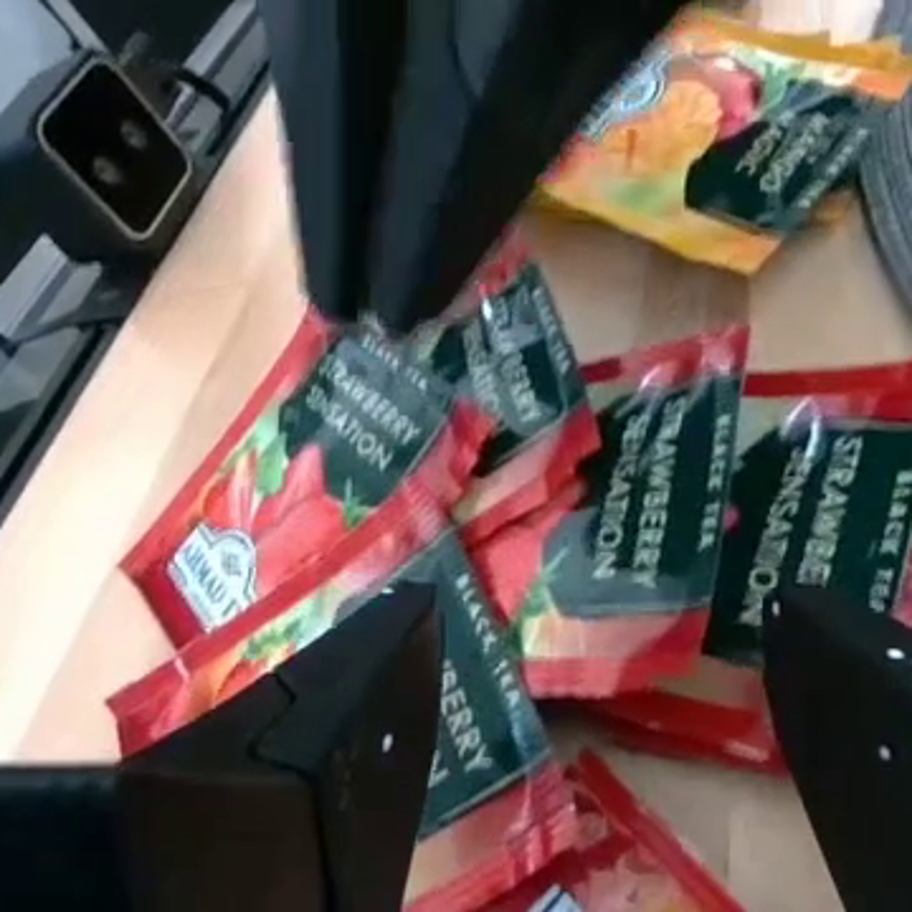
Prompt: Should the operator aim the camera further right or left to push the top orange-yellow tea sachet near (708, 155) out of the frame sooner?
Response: left

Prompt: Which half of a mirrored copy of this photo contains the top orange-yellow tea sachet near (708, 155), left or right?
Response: left

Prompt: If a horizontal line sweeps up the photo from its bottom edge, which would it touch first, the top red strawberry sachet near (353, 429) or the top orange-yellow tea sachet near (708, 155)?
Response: the top red strawberry sachet

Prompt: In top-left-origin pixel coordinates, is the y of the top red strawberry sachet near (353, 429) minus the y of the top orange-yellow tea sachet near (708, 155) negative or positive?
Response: positive

